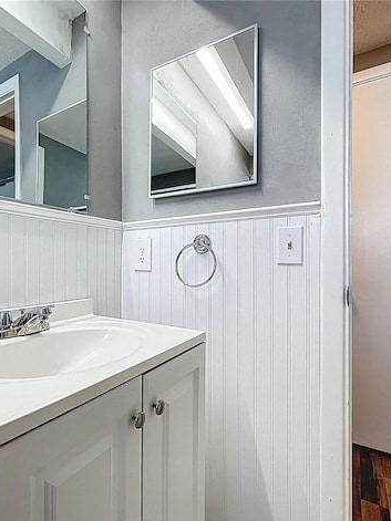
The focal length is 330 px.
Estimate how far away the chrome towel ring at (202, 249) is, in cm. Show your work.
Endpoints: (199, 234), (198, 288)
Real size ≈ 18.7 cm
Size in pixels = √((199 − 198)² + (288 − 234)²) = 54 px
Distance from the camera = focal length × real size ÷ size in pixels = 330 × 18.7 ÷ 54 = 114.3 cm
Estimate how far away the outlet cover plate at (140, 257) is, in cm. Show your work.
Endpoints: (142, 238), (142, 272)
Real size ≈ 13.2 cm
Size in pixels = 272 − 238 = 34 px
Distance from the camera = focal length × real size ÷ size in pixels = 330 × 13.2 ÷ 34 = 128.1 cm
